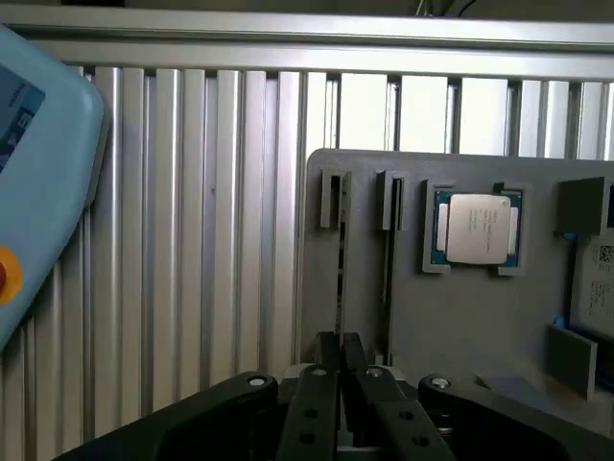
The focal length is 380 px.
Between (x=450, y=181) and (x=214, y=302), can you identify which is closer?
(x=450, y=181)

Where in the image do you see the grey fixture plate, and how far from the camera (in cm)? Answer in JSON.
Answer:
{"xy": [460, 317], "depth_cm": 24.3}

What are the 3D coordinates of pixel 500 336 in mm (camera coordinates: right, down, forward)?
(126, 66, 243)

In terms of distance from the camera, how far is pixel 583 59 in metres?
0.246

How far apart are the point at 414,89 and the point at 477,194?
0.080 meters

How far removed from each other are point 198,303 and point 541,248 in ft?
0.744

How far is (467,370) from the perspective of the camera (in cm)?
24.4

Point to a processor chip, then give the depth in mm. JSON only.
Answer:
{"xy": [477, 229], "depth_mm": 226}

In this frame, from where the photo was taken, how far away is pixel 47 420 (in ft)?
0.834

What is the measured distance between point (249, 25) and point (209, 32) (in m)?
0.027

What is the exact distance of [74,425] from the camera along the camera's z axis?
0.834 feet

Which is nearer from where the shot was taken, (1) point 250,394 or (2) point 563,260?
(1) point 250,394

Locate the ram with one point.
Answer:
[340, 279]

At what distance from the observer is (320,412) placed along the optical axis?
0.284ft

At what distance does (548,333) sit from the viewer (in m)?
0.242

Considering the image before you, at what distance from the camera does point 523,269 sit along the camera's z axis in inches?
9.07

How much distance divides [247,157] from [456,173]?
13.5cm

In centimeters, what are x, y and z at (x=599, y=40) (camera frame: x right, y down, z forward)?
(19.1, -12.6, 24.3)

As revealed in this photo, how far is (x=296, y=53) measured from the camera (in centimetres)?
24.6

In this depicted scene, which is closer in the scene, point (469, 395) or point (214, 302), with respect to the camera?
point (469, 395)
